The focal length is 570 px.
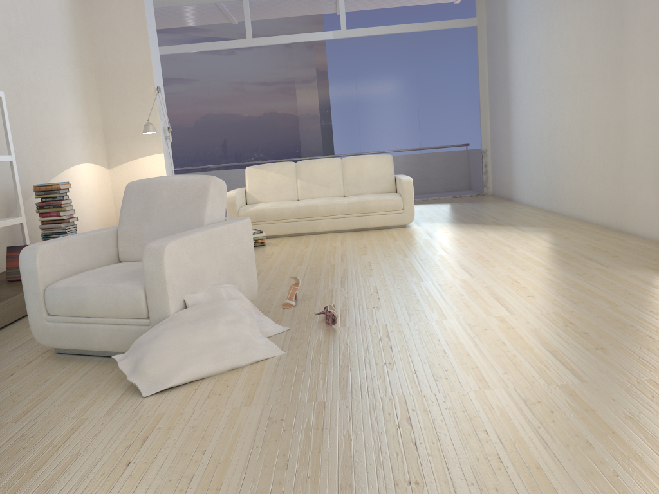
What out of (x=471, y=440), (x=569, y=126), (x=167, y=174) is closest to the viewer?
(x=471, y=440)

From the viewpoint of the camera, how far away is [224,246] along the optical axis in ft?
10.0

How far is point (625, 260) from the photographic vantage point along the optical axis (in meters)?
4.01

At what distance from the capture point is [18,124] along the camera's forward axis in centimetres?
519

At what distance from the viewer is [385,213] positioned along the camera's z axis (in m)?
6.54

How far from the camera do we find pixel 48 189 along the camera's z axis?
16.2 feet

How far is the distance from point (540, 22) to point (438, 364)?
225 inches

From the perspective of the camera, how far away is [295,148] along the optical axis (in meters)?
16.0

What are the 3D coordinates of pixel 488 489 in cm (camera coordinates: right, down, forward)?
(42, 64, 150)

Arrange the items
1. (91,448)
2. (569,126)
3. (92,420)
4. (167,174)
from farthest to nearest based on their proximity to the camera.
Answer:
(167,174) > (569,126) > (92,420) > (91,448)

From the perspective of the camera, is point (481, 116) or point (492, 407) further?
point (481, 116)

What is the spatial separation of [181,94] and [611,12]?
10.8 metres

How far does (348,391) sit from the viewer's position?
7.21ft

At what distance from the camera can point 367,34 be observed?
9228 mm

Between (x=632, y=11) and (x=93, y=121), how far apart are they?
5695 mm

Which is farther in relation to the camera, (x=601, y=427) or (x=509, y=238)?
(x=509, y=238)

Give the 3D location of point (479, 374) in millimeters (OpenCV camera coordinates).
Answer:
(590, 504, 2251)

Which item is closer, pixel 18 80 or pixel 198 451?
pixel 198 451

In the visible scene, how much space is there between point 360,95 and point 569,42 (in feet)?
13.1

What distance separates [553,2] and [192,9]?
19.6 ft

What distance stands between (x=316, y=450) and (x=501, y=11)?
8.02 m

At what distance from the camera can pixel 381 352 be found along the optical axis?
102 inches

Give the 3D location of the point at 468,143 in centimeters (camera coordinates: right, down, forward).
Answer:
(232, -172, 949)
